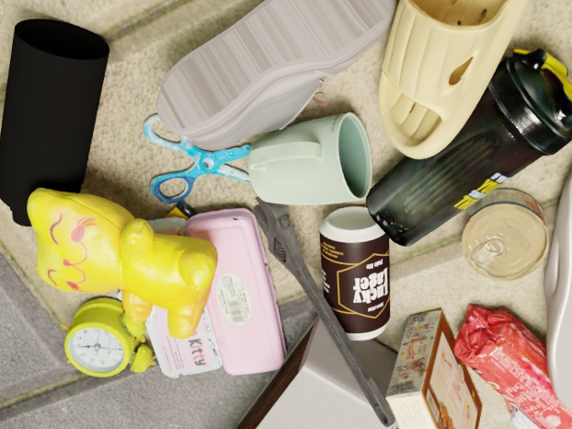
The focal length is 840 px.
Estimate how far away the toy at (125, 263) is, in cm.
84.7
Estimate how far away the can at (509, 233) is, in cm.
85.2
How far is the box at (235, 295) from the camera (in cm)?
93.3
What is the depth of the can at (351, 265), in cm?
88.3
